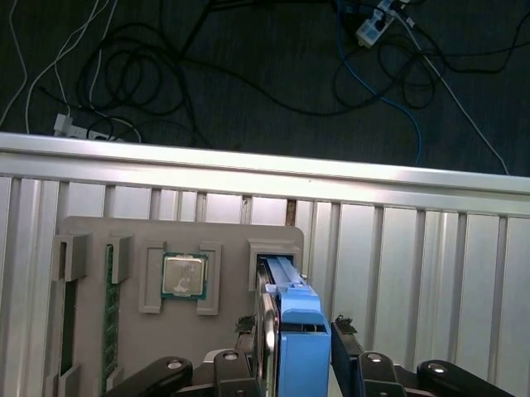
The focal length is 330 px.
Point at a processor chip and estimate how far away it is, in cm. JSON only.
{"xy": [183, 269], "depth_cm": 26.4}
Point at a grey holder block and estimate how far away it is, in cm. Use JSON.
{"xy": [207, 306], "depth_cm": 26.8}
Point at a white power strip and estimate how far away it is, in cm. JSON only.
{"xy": [368, 35], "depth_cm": 108.9}
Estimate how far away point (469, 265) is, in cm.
29.8
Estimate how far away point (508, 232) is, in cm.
30.0
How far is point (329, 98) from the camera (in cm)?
110.9
